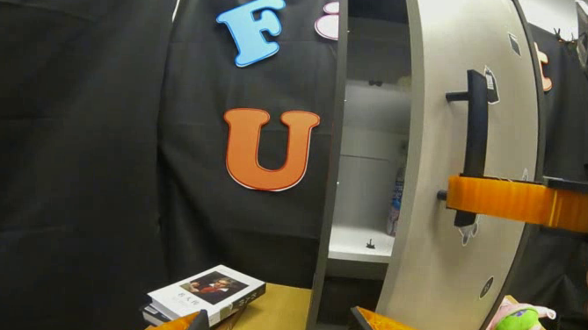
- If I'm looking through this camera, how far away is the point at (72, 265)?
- The camera is 585 mm from the point at (72, 265).
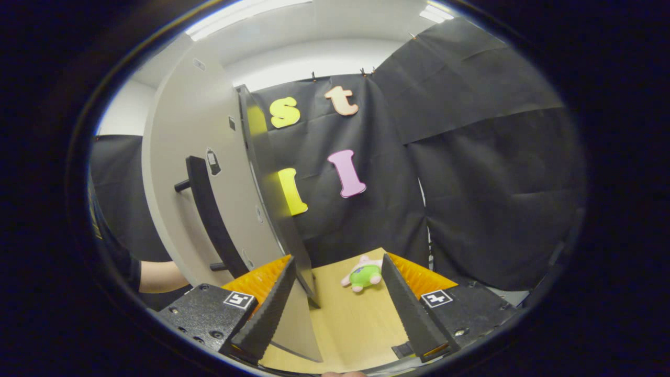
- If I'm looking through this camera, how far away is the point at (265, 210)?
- The camera is 374 mm from the point at (265, 210).
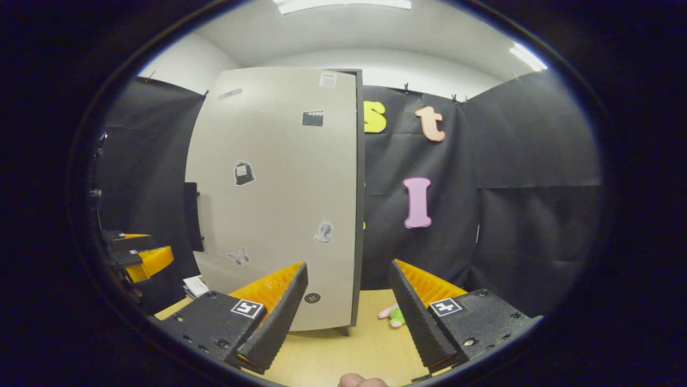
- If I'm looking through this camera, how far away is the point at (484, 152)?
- The camera is 649 mm from the point at (484, 152).
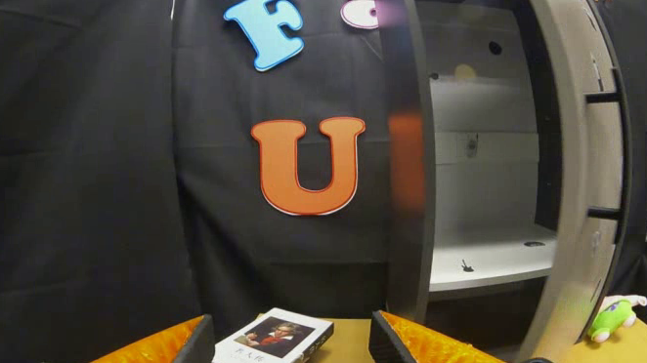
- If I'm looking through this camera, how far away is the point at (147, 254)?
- The camera is 711 mm from the point at (147, 254).
